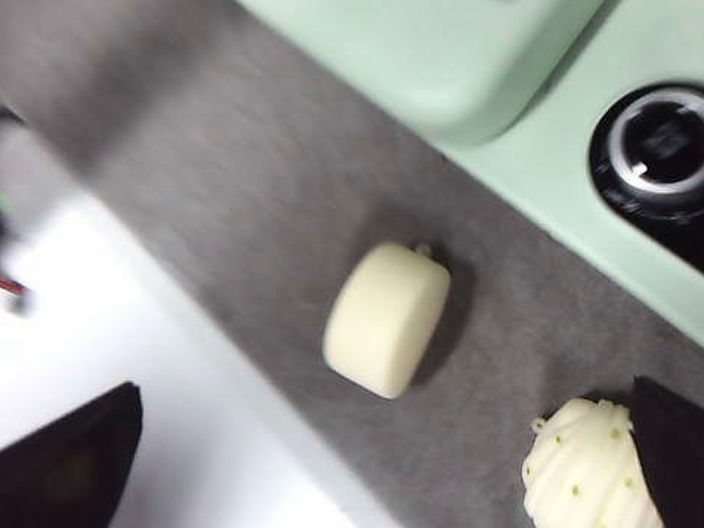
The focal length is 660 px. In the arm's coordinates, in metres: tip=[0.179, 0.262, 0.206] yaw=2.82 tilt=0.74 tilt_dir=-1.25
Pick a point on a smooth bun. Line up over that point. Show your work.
Smooth bun: pixel (386, 315)
Spot straight below the gripper: (589, 392)
Offset right in the image: about -0.073 m
Offset up in the image: about 0.030 m
Image right, in the arm's axes = (cos(yaw), sin(yaw)) = (cos(2.82), sin(2.82)) = (-0.949, 0.316)
Image up, in the arm's axes = (-sin(yaw), cos(yaw)) = (-0.316, -0.949)
Move = offset right * image right + offset up * image up = -0.073 * (-0.949, 0.316) + 0.030 * (-0.316, -0.949) = (0.060, -0.052) m
New position = tip + move = (0.179, 0.262) + (0.060, -0.052) = (0.239, 0.210) m
Distance to move = sqrt(0.060^2 + (-0.052)^2) = 0.079 m
Lined up already (within 0.02 m)? 0.079 >= 0.02, so no
